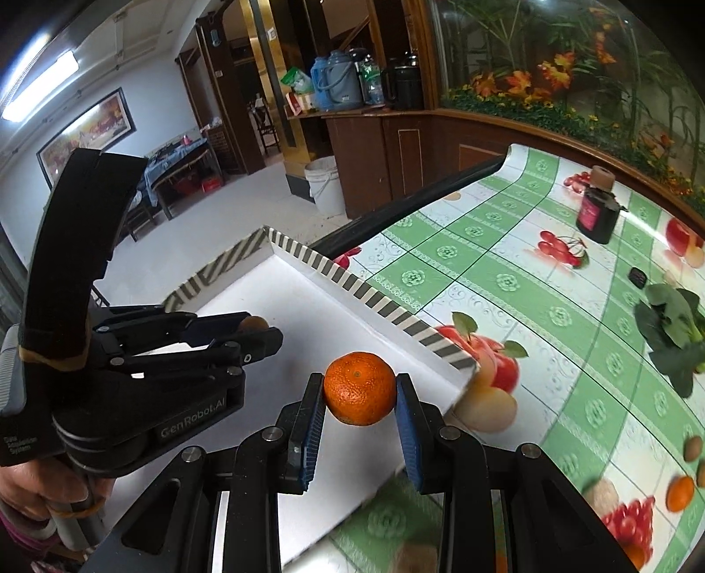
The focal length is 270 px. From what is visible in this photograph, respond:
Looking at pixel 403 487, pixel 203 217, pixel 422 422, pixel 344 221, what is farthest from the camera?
pixel 203 217

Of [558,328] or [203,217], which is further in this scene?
[203,217]

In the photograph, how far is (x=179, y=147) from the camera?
2.651 m

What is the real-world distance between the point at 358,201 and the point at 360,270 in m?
1.464

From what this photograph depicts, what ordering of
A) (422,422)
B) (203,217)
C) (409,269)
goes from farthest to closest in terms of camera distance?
(203,217), (409,269), (422,422)

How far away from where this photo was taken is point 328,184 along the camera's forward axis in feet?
5.351

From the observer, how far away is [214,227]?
2.167 meters

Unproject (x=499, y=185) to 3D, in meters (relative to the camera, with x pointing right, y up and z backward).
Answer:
(0.221, 0.195, -0.340)

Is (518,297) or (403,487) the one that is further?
(518,297)

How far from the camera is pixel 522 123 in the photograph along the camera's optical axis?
71.6cm

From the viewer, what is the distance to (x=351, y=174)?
4.723 feet

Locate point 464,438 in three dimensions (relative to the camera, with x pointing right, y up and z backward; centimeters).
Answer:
(3.3, -3.8, -7.2)

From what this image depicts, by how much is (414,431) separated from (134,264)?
327.9 centimetres

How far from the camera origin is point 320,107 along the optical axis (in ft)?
3.987

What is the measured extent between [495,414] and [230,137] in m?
3.797

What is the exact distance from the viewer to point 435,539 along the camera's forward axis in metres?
0.108

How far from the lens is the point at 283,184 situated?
2475 mm

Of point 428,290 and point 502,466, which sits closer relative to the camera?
point 502,466

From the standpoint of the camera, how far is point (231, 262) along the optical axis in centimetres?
24.1

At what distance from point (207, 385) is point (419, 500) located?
0.420 feet

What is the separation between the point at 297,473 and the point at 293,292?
18.2 centimetres

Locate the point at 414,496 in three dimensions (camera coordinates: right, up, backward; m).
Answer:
(0.034, -0.105, -0.128)

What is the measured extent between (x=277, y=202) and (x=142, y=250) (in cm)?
179.8
